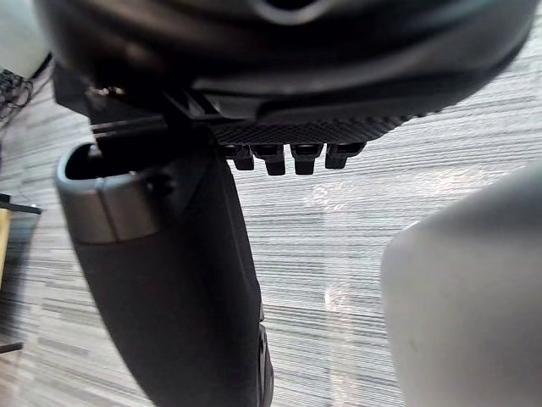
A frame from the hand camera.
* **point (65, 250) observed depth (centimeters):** 94.5
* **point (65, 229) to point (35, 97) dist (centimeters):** 83.4
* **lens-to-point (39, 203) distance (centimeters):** 106.6
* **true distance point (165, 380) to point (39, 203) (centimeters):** 140.1
